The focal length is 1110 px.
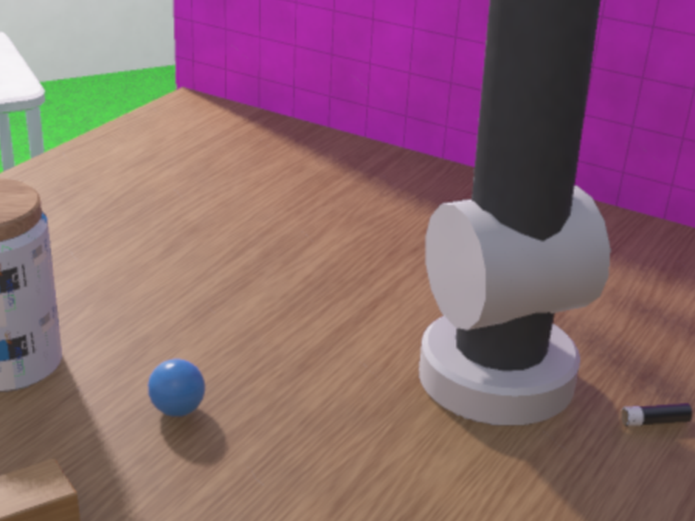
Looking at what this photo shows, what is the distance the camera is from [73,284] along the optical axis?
97.4 cm

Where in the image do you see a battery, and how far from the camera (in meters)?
(656, 414), 0.832 meters

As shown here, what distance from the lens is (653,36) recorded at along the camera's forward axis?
107.2cm

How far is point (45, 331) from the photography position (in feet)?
2.710

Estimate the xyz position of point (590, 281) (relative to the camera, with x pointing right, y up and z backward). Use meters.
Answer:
(0.172, -0.015, -0.799)

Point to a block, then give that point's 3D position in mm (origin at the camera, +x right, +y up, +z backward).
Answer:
[20,512], at (-202, -156, -667)

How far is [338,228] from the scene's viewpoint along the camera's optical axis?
1.089 meters

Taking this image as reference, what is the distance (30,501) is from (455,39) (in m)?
0.704

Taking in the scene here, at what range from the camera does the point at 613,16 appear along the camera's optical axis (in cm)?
108.4

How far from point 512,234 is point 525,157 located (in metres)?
0.056

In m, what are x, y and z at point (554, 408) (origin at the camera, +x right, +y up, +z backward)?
(0.154, -0.111, -0.832)

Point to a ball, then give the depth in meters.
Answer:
(176, 388), 0.791 meters

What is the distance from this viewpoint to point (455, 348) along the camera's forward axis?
33.60 inches

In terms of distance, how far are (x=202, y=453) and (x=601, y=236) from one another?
1.057ft

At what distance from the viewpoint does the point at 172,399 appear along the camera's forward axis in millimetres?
792

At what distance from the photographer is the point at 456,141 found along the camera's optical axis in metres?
1.227
